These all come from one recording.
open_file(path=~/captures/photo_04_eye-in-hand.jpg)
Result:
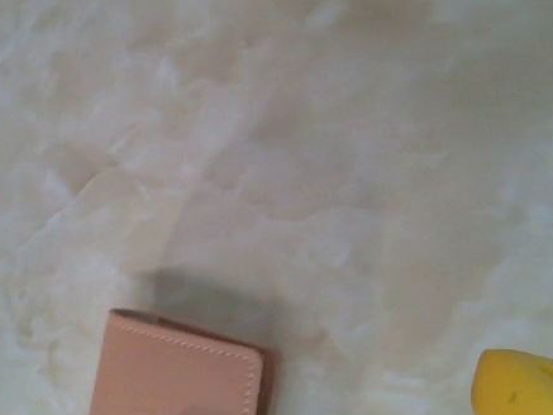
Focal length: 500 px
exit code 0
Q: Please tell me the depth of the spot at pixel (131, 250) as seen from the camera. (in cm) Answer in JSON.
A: {"estimate_cm": 22.7}
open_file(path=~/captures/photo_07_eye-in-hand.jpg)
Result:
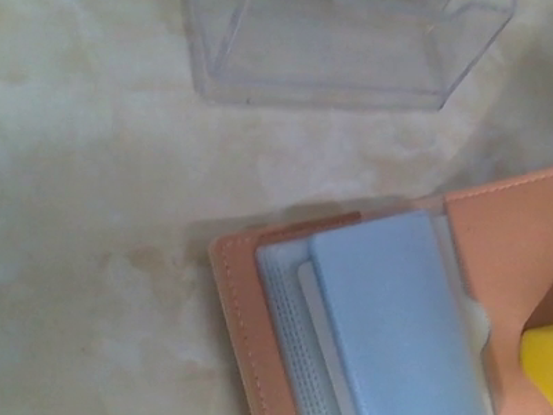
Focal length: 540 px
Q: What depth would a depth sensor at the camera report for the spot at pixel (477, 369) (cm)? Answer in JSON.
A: {"estimate_cm": 19.1}
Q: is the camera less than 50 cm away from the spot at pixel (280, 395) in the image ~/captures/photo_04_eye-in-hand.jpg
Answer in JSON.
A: {"estimate": true}
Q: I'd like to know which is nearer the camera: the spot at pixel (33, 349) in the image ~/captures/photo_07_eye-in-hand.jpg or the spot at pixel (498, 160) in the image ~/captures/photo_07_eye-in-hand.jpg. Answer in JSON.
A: {"estimate": "spot at pixel (33, 349) in the image ~/captures/photo_07_eye-in-hand.jpg"}
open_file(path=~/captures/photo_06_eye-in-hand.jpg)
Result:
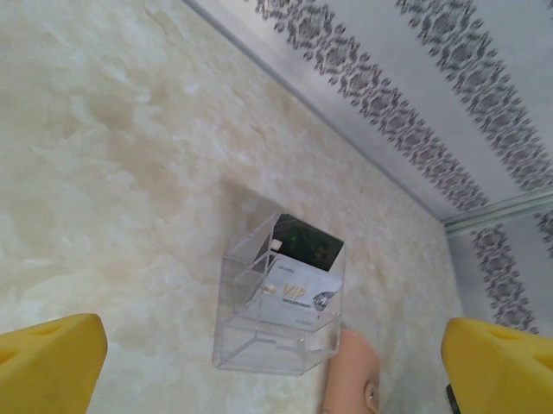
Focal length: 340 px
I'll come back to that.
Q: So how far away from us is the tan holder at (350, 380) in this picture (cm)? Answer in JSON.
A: {"estimate_cm": 34.0}
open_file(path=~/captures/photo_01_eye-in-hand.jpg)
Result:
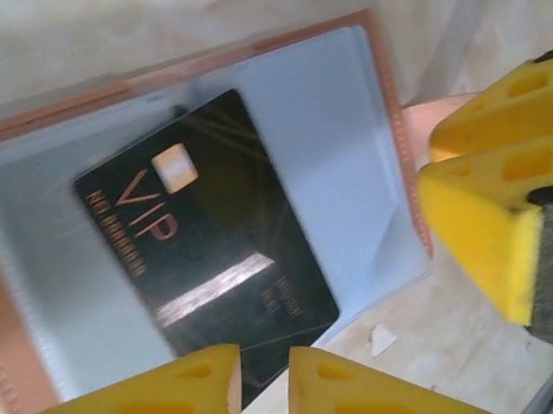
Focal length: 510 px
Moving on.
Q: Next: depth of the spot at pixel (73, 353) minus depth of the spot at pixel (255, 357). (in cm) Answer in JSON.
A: {"estimate_cm": -3.2}
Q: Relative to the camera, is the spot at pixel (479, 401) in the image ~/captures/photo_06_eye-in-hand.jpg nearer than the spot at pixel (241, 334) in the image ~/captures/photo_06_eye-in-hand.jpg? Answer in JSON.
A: {"estimate": true}
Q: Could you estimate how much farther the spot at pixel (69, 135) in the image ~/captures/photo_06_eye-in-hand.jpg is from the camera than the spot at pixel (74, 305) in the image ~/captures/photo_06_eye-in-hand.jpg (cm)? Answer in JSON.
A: {"estimate_cm": 3.5}
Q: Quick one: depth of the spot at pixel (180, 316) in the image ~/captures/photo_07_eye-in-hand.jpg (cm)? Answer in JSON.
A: {"estimate_cm": 15.7}
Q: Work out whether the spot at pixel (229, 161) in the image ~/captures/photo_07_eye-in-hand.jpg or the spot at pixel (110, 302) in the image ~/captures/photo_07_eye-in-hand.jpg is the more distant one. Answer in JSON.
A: {"estimate": "spot at pixel (229, 161) in the image ~/captures/photo_07_eye-in-hand.jpg"}
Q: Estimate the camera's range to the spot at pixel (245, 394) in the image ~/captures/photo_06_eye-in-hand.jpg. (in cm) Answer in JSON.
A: {"estimate_cm": 27.8}
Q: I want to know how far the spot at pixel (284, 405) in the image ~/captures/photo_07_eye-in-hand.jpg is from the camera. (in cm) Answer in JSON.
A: {"estimate_cm": 15.5}
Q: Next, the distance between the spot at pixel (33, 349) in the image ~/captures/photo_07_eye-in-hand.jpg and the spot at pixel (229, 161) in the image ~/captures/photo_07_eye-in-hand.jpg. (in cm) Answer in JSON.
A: {"estimate_cm": 7.8}
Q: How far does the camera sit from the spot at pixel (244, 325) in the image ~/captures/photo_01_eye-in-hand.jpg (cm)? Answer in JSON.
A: {"estimate_cm": 15.3}
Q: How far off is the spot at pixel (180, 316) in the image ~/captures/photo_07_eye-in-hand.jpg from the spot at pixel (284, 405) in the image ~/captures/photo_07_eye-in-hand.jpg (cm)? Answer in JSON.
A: {"estimate_cm": 4.0}
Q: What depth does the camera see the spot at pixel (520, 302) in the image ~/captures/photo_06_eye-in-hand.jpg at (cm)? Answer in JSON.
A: {"estimate_cm": 70.6}
